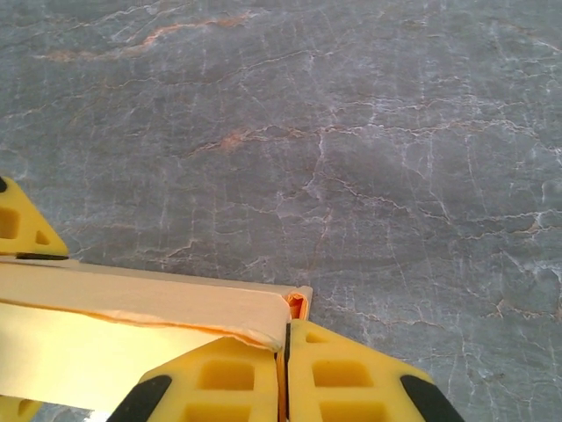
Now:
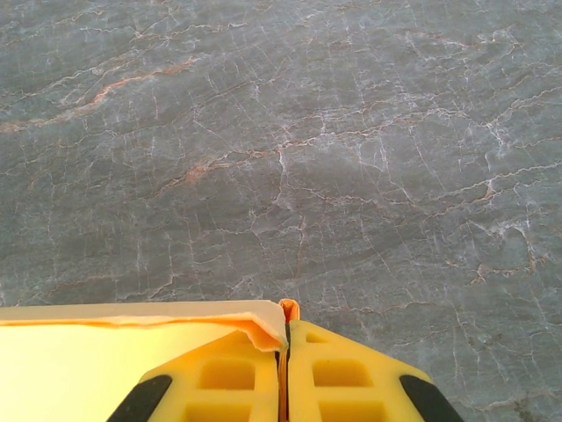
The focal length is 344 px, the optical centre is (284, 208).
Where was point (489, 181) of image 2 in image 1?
[538, 214]
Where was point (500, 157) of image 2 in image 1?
[559, 190]
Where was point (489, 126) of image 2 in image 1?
[557, 151]
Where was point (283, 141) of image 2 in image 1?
[327, 124]
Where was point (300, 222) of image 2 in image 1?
[326, 215]
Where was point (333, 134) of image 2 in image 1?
[381, 127]
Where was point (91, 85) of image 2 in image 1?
[143, 25]
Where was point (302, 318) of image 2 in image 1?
[308, 313]
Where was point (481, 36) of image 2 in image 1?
out of view
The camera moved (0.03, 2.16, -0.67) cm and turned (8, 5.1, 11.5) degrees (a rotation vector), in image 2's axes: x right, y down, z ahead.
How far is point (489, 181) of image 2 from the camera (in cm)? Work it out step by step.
Match in image 1: (538, 214)
Lens distortion: small
With the camera's turn undone = (538, 214) rotated by (-8, -5.1, -11.5) degrees = (495, 215)
Parallax in y = 215 - 181 = 34 px
Pixels from centre = 215 - 208 = 7 px
Depth = (focal length × move down - pixels from centre × move ahead) / parallax = (344 × 2.16 - 7 × (-0.67)) / 34 = (743.04 - (-4.69)) / 34 = 747.73 / 34 = 22.0 cm
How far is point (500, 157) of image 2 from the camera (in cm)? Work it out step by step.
Match in image 1: (559, 190)
Lens distortion: small
With the camera's turn undone = (559, 190) rotated by (-8, -5.1, -11.5) degrees = (507, 190)
Parallax in y = 190 - 157 = 33 px
Pixels from centre = 190 - 208 = -18 px
Depth = (focal length × move down - pixels from centre × move ahead) / parallax = (344 × 2.16 - (-18) × (-0.67)) / 33 = (743.04 - 12.06) / 33 = 730.98 / 33 = 22.2 cm
